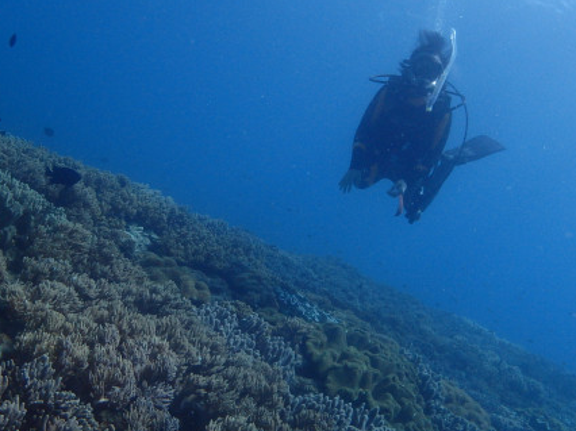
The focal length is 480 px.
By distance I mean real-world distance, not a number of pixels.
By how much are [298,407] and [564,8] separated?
1722 inches

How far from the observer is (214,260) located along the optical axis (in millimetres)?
10650

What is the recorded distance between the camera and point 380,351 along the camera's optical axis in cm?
937

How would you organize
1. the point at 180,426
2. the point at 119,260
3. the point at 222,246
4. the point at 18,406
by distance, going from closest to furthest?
the point at 18,406, the point at 180,426, the point at 119,260, the point at 222,246

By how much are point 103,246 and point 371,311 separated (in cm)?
1112

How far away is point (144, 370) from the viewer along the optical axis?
16.5ft

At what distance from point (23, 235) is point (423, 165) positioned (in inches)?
258

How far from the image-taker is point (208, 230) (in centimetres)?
1368

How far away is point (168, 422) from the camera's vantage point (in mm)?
4483

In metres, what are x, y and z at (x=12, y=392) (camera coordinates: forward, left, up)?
(3.92, 2.15, -1.38)

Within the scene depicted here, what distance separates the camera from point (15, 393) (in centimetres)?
392

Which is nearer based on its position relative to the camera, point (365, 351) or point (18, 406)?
point (18, 406)

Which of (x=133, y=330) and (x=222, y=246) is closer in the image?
(x=133, y=330)

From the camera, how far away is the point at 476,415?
11114 mm

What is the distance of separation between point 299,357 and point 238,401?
231cm

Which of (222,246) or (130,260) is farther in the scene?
(222,246)

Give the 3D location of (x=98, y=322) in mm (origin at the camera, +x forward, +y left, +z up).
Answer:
(5635, 2164, -1208)

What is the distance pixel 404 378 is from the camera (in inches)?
356

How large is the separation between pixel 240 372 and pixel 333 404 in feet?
4.90

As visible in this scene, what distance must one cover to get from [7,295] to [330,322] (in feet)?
21.1

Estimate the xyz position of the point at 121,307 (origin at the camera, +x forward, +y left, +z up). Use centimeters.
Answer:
(596, 202, -110)

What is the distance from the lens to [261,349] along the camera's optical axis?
25.1 ft

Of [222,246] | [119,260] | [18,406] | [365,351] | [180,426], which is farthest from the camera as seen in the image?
[222,246]
